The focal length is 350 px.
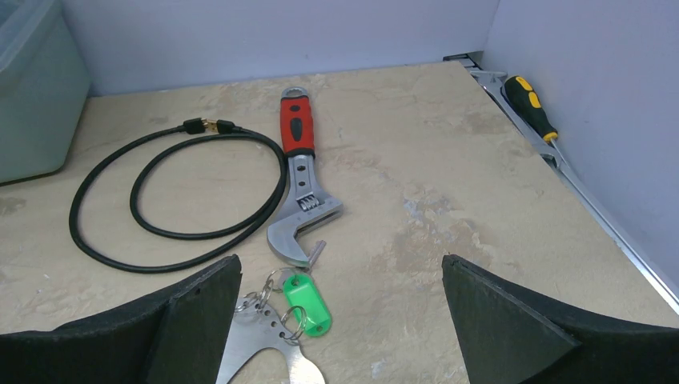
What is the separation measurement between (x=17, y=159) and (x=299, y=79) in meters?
0.308

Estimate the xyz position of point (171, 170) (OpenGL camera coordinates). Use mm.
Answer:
(-173, 26, -343)

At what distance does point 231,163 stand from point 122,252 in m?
0.125

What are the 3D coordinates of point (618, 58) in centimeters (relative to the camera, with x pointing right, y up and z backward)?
(25.7, 13.0, -32.3)

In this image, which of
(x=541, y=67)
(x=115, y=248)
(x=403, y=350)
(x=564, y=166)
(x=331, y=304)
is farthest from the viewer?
(x=541, y=67)

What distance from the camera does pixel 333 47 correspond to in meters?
0.493

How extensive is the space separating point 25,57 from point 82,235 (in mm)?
162

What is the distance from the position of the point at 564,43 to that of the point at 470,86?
11.0 cm

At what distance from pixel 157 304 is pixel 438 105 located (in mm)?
401

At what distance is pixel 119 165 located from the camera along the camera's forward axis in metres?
0.350

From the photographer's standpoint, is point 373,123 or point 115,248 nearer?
point 115,248

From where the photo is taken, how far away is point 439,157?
355 mm

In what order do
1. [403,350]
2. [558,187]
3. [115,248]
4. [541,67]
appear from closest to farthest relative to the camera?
[403,350]
[115,248]
[558,187]
[541,67]

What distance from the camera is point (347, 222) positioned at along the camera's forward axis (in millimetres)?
297

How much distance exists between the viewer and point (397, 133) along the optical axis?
1.258ft

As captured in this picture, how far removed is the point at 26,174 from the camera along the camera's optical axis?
1.068 feet

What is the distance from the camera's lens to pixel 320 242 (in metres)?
0.279

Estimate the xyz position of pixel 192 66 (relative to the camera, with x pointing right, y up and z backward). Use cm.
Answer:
(-21.0, 17.8, -47.3)

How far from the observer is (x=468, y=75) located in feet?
1.553

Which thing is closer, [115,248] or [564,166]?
[115,248]

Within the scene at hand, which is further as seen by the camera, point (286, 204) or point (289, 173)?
point (289, 173)

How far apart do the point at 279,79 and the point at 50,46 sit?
241mm

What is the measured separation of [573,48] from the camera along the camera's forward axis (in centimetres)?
37.3
